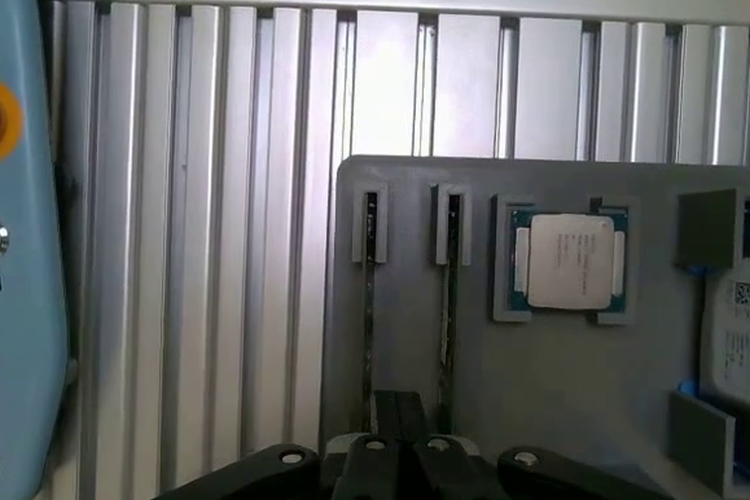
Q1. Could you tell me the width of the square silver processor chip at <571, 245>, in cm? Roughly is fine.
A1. Roughly 4 centimeters.

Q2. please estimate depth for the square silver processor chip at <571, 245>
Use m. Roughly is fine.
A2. Roughly 0.23 meters.

